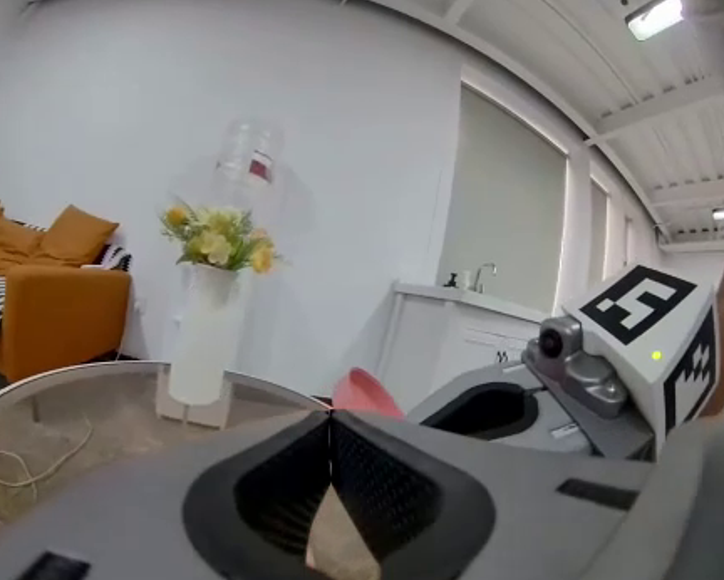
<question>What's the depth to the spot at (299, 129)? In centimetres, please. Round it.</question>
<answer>123 cm</answer>
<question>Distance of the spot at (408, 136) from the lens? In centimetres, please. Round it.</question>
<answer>143 cm</answer>
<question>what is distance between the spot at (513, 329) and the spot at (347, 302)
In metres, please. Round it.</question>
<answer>0.83 m</answer>
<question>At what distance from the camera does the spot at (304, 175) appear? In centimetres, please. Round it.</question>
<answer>126 cm</answer>
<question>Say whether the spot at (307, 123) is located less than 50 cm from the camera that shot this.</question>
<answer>no</answer>
